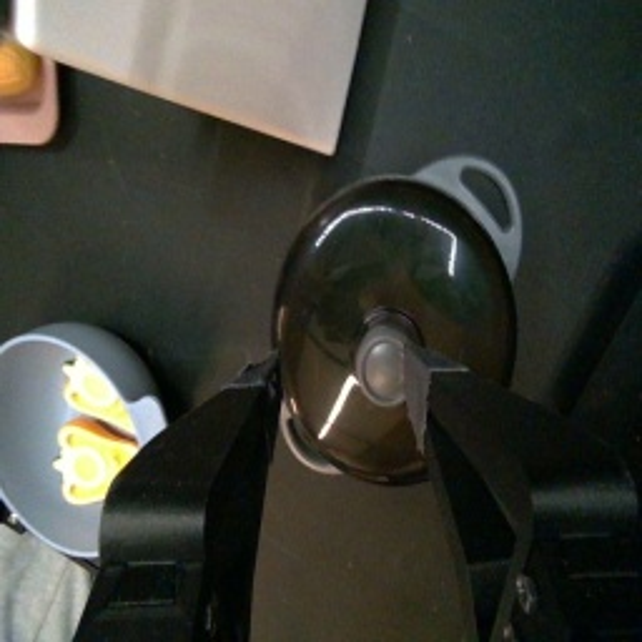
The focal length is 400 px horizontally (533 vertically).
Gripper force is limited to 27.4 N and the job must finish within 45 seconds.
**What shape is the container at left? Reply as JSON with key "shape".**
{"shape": "round"}

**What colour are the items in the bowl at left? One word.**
Yellow

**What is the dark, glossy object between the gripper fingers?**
A pot lid

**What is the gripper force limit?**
27.4 N

**is the grey bowl at (41, 442) more distant from the lens than the point at (236, 249)**
yes

**depth check: the point at (244, 344) beyond the point at (447, 417)?**
yes

